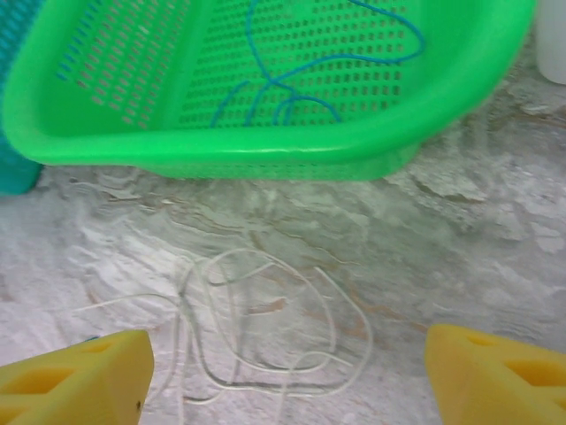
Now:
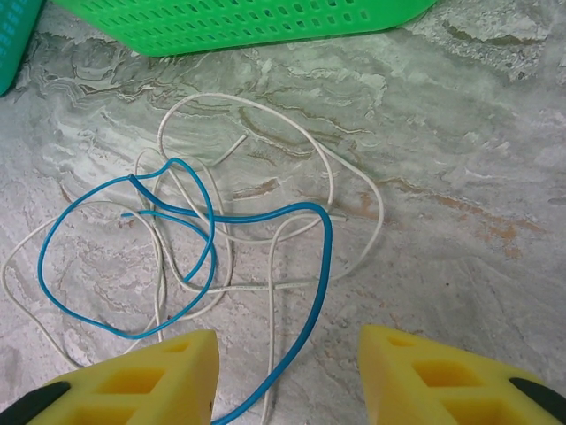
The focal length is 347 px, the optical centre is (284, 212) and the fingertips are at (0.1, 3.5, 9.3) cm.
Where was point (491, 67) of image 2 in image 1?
[448, 219]
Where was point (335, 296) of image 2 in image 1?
[338, 404]
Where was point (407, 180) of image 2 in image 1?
[390, 307]
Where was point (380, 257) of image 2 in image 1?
[372, 372]
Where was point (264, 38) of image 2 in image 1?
[271, 178]
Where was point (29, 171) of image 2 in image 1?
[54, 270]
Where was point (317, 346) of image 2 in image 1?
out of view
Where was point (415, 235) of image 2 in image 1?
[397, 354]
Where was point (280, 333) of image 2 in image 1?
out of view
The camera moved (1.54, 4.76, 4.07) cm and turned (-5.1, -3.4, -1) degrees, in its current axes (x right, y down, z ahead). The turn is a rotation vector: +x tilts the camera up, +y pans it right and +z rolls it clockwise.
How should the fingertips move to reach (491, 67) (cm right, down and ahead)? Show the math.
Match in image 1: (448, 219)
Lens distortion: small
Without the rotation = (448, 219) rotated by (5.1, 3.4, 1) degrees = (474, 191)
Parallax in y = 191 - 67 = 124 px
Pixels from centre = 191 - 212 = -21 px
Depth = (focal length * move down - pixels from centre * move ahead) / parallax = (347 * 4.76 - (-21) * 4.07) / 124 = (1651.72 - (-85.47)) / 124 = 1737.19 / 124 = 14.0 cm
Right of the camera ≈ 8.5 cm
Down from the camera ≈ -5.9 cm
Offset = (right, down, depth) - fingertips = (8.5, -5.9, 14.0) - (0.1, 3.5, 9.3) = (8.4, -9.4, 4.7) cm
Between the fingers? no
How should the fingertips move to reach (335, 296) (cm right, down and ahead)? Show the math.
Match in image 1: (338, 404)
Lens distortion: small
Without the rotation = (338, 404) rotated by (5.1, 3.4, 1) degrees = (353, 368)
Parallax in y = 368 - 296 = 72 px
Pixels from centre = 368 - 212 = 156 px
Depth = (focal length * move down - pixels from centre * move ahead) / parallax = (347 * 4.76 - 156 * 4.07) / 72 = (1651.72 - 634.92) / 72 = 1016.8 / 72 = 14.1 cm
Right of the camera = (x - centre x) * depth / focal length = (335 - 284) * 14.1 / 347 = 2.1 cm
Down from the camera = (y - centre y) * depth / focal length = (296 - 212) * 14.1 / 347 = 3.4 cm
Offset = (right, down, depth) - fingertips = (2.1, 3.4, 14.1) - (0.1, 3.5, 9.3) = (2.0, -0.1, 4.8) cm
Between the fingers? no
